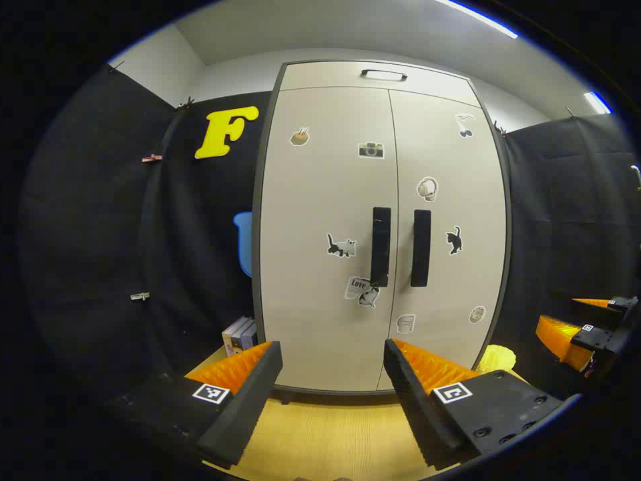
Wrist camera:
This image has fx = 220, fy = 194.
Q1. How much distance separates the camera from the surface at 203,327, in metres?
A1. 0.832 metres

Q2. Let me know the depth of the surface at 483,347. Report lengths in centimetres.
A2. 32.9 centimetres

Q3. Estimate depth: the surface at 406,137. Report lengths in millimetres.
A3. 359 millimetres

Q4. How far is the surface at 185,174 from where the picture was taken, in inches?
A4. 31.3 inches

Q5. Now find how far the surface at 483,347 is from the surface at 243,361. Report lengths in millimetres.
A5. 518 millimetres

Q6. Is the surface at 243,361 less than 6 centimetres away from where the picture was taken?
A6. no

